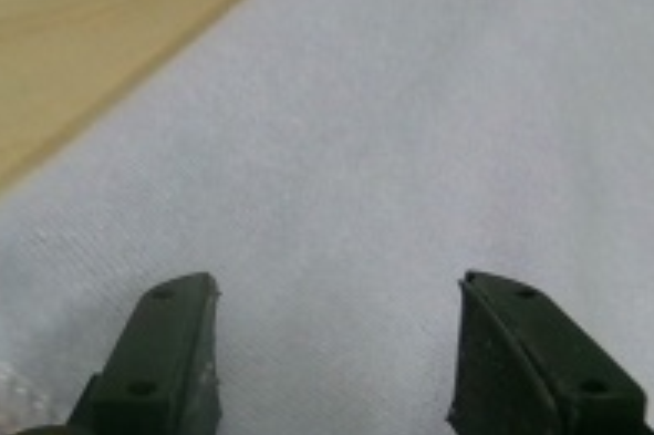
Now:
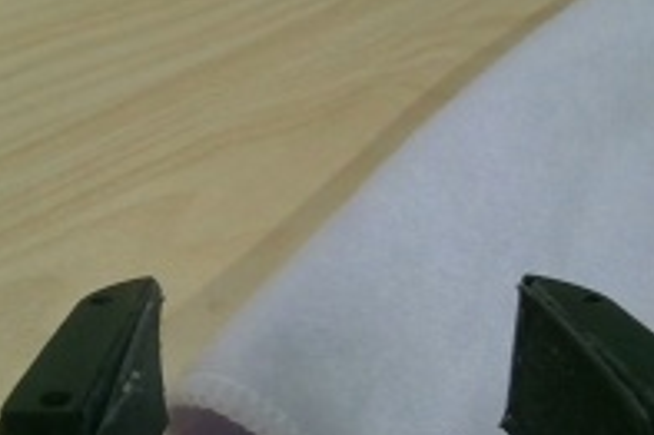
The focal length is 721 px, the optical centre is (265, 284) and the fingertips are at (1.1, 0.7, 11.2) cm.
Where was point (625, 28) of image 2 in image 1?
out of view
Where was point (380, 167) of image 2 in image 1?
[187, 53]
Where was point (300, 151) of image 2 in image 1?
[97, 43]
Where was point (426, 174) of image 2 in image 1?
[237, 49]
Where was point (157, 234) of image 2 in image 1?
out of view
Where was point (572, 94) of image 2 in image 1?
out of view
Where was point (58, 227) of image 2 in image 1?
out of view
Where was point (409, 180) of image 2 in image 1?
[214, 57]
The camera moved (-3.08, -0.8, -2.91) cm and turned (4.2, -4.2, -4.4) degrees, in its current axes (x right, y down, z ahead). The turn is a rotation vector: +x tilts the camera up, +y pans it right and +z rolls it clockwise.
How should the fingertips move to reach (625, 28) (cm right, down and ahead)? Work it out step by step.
Match in image 1: out of view, so can't triangulate
Estimated depth ≈ 25.0 cm
Right of the camera ≈ 12.6 cm
Down from the camera ≈ -9.0 cm
From the fingertips = (right, down, depth) − fingertips = (12.6, -9.0, 25.0) − (1.1, 0.7, 11.2) = (11.5, -9.7, 13.8) cm
Is that point where the fingertips would close? no
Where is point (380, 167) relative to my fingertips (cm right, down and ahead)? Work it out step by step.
Match in image 1: (187, 53)
Lens distortion: small
Without the rotation = (187, 53) rotated by (-4.2, 4.2, 4.4) degrees = (257, 108)
Parallax in x = 257 − 380 = -123 px
Pixels from centre = 257 − 265 = -8 px
Depth = (focal length × move right − pixels from centre × move ahead) / parallax = (721 × (-3.08) − (-8) × (-2.91)) / (-123) = (-2220.68 − 23.28) / (-123) = -2243.96 / (-123) = 18.2 cm
Right of the camera = (x − centre x) × depth / focal length = (380 − 265) × 18.2 / 721 = 2.9 cm
Down from the camera = (y − centre y) × depth / focal length = (167 − 284) × 18.2 / 721 = -3.0 cm
From the fingertips = (right, down, depth) − fingertips = (2.9, -3.0, 18.2) − (1.1, 0.7, 11.2) = (1.8, -3.7, 7.0) cm
Is that point where the fingertips would close? no
